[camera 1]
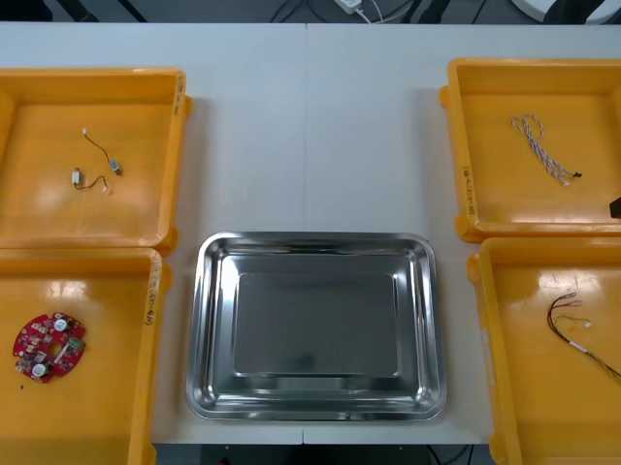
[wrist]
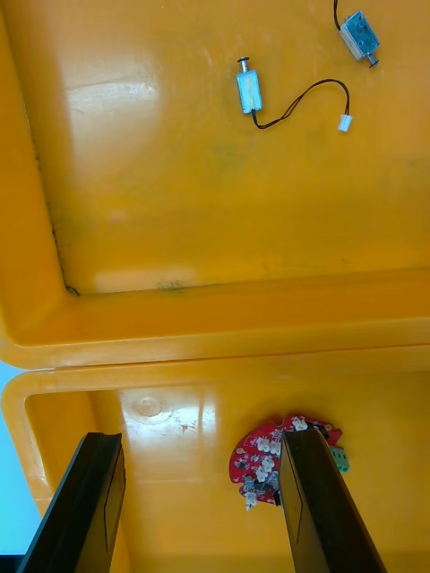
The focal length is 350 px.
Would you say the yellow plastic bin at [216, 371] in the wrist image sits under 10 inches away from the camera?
yes
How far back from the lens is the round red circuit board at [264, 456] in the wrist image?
roughly 10.6 inches
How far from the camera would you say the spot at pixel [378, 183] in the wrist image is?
roughly 8.6 inches
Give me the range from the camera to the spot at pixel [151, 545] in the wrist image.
roughly 13.0 inches
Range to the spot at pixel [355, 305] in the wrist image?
roughly 7.7 inches
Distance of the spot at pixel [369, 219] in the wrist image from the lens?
roughly 8.9 inches
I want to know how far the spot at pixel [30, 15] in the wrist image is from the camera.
roughly 7.9 inches
